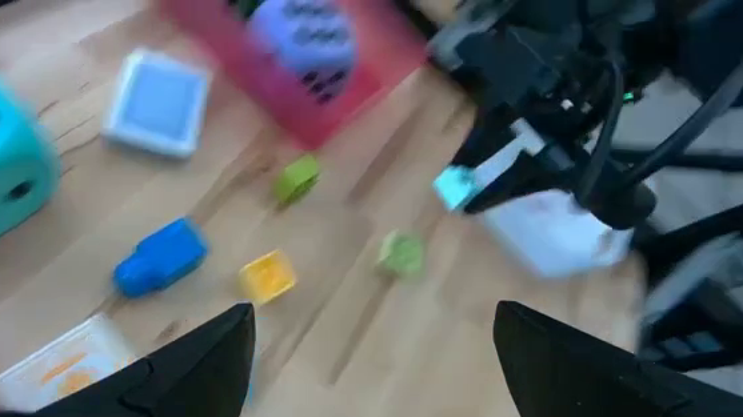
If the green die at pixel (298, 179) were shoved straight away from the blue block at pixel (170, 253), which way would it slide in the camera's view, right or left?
Right
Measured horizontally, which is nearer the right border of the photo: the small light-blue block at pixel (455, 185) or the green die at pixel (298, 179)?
The small light-blue block
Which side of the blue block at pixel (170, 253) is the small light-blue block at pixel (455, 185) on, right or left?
Right
